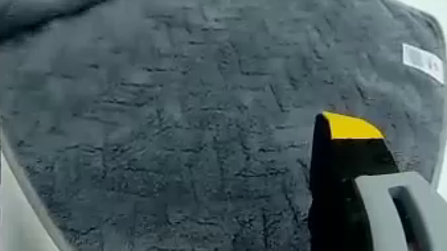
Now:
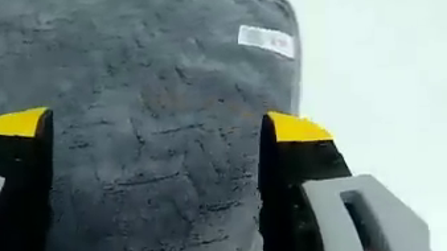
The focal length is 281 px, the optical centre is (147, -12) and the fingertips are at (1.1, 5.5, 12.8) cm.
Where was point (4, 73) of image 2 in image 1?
[173, 79]
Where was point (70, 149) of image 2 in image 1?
[261, 177]
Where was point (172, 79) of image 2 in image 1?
[353, 99]
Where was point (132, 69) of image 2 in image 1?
[314, 84]
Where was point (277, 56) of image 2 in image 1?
[433, 81]
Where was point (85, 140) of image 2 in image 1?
[277, 167]
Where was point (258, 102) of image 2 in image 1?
[420, 130]
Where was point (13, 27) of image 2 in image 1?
[176, 22]
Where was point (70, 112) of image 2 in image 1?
[257, 133]
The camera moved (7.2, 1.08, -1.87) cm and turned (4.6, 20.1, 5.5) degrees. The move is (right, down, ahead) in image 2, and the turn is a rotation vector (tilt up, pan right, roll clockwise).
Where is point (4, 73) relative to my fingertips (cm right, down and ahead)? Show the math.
In image 1: (173, 79)
Lens distortion: too large to triangulate
Estimated depth ≈ 19.0 cm
Right of the camera ≈ -11.0 cm
Down from the camera ≈ 6.6 cm
Offset = (right, down, depth) - fingertips = (-11.0, 6.6, 19.0) - (1.1, 5.5, 12.8) = (-12.1, 1.1, 6.2) cm
Would the fingertips close on that exact spot? no
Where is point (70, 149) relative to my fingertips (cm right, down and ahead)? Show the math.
In image 1: (261, 177)
Lens distortion: too large to triangulate
Estimated depth ≈ 14.1 cm
Right of the camera ≈ -4.5 cm
Down from the camera ≈ 9.5 cm
Offset = (right, down, depth) - fingertips = (-4.5, 9.5, 14.1) - (1.1, 5.5, 12.8) = (-5.6, 4.0, 1.3) cm
Would the fingertips close on that exact spot? no
